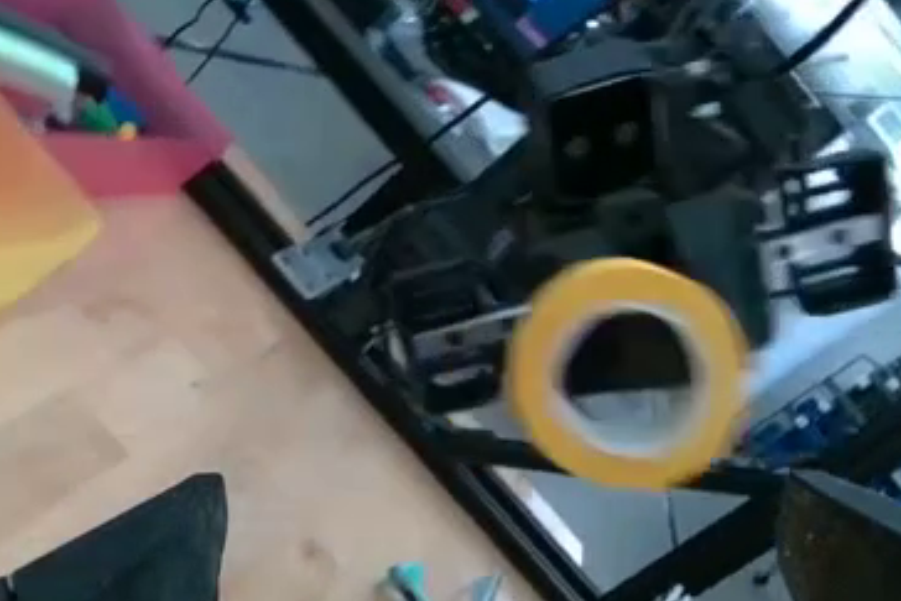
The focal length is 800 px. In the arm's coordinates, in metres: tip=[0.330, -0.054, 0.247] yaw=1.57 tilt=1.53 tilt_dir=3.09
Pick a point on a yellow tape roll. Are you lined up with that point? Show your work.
Yellow tape roll: pixel (602, 288)
Going straight down, the gripper lands: below the picture
Gap right in the picture ≈ 0.028 m
Gap up in the picture ≈ 0.103 m
Picture right, in the arm's axes = (cos(yaw), sin(yaw)) = (cos(1.57), sin(1.57)) = (0.001, 1.000)
Picture up, in the arm's axes = (-sin(yaw), cos(yaw)) = (-1.000, 0.001)
Move = gap right * picture right + gap up * picture up = 0.028 * (0.001, 1.000) + 0.103 * (-1.000, 0.001) = (-0.103, 0.028) m
Target = tip + move = (0.330, -0.054) + (-0.103, 0.028) = (0.227, -0.026) m
Length of the move = sqrt((-0.103)^2 + 0.028^2) = 0.107 m
Lined up (within 0.02 m)? 0.107 >= 0.02, so no
